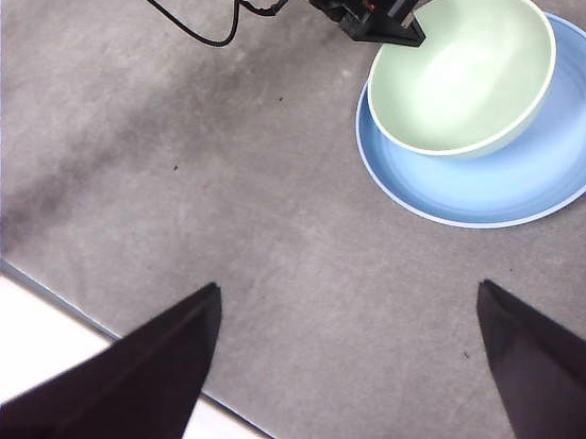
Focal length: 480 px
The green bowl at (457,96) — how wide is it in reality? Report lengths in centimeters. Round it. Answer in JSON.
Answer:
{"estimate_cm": 14}
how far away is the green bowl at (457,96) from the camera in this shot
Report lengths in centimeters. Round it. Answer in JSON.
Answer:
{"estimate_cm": 39}
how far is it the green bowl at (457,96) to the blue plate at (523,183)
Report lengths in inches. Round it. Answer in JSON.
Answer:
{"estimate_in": 4}
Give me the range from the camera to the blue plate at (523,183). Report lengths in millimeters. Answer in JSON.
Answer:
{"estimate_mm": 361}
